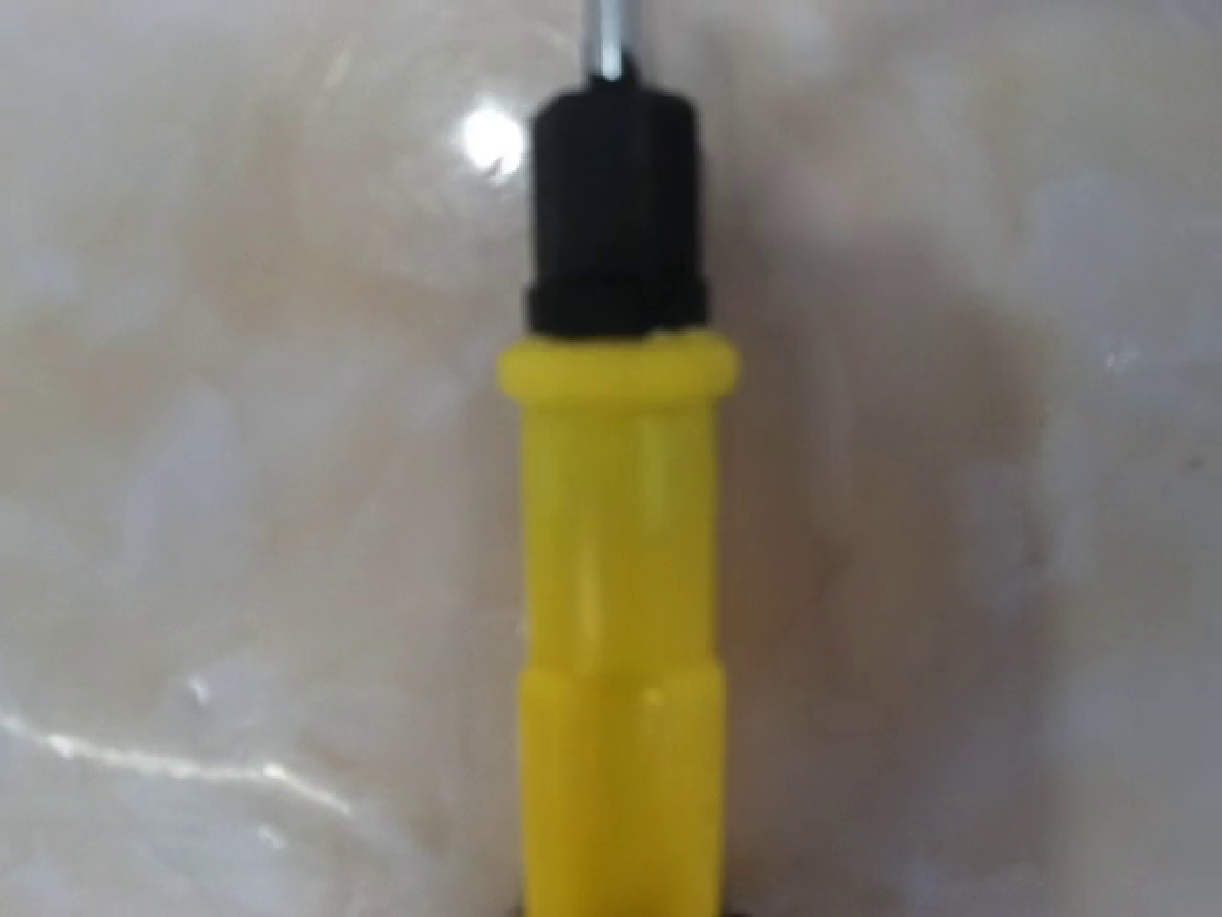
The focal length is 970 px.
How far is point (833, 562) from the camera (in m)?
0.087
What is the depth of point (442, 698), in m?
0.090
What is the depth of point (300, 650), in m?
0.090
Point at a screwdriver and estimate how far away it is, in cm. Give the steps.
Position in the image: (617, 377)
Opposite edges: (522, 458), (715, 458)
Span in pixels = 715 - 522 = 193 px
Actual span ≈ 1.5 cm
Depth = focal length × actual span / span in pixels = 970 × 1.5 / 193 = 7.5 cm
